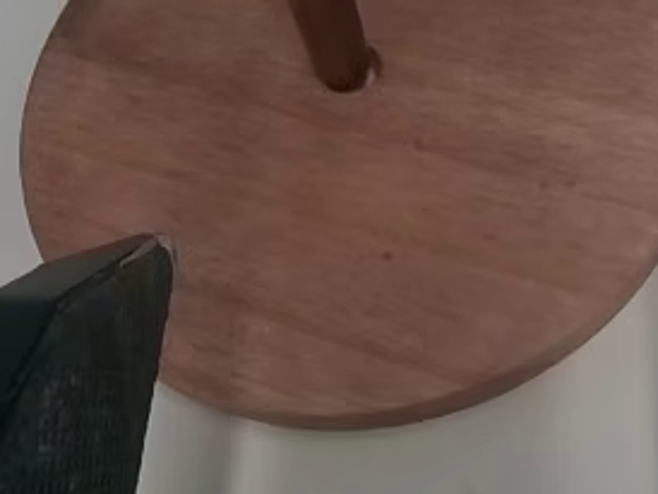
Q: How far is the surface at (440, 29) from where the picture was taken, in cm?
A: 18.9 cm from the camera.
Q: how far is it the surface at (440, 29) to the surface at (414, 420)
Use cm.
A: roughly 7.8 cm
Q: Tell me the distance between the camera and the surface at (414, 420). Use cm.
A: 16.4 cm from the camera.
Q: The surface at (27, 22) and the surface at (291, 195): which is further from the camera?
A: The surface at (27, 22), I'd say.
Q: i need the depth for the surface at (250, 152)
Use cm.
A: I'd estimate 18.7 cm.
Q: Checking: how far is the surface at (385, 181) from my camera right now, in cm?
A: The depth is 17.7 cm.
